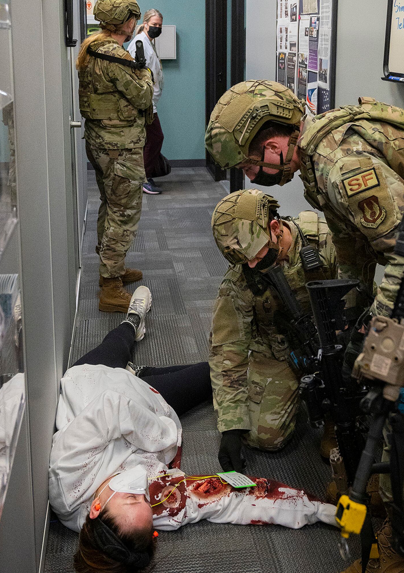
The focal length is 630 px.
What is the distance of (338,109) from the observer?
4.96 feet

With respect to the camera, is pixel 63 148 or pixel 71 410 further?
pixel 63 148

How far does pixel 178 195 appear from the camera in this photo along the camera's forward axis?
599 centimetres

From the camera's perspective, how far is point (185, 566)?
1.68m

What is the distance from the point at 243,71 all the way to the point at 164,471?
13.3 feet

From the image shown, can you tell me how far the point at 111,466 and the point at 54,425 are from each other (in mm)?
316

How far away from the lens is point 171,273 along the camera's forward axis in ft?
12.9

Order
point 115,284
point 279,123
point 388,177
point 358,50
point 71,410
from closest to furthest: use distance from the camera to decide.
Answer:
point 388,177, point 279,123, point 71,410, point 358,50, point 115,284

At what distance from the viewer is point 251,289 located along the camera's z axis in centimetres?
204

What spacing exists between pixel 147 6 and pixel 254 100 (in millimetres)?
5550

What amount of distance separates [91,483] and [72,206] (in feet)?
6.11

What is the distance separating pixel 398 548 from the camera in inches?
43.7

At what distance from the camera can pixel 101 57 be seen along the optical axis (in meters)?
3.17

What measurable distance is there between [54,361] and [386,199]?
121 cm

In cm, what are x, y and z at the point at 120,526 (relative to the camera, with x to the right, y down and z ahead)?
(-20, 58, 153)

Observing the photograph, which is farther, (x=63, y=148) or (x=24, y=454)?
(x=63, y=148)

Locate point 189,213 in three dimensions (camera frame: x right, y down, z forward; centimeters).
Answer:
(-11, -61, 532)

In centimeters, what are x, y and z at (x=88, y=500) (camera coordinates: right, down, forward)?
(-31, 59, 173)

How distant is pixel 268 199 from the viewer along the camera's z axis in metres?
1.90

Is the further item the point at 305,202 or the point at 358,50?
the point at 305,202

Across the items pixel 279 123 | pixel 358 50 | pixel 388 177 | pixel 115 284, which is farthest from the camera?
pixel 115 284

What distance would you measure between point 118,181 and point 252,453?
1.76 meters

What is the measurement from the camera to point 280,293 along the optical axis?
1.92 m
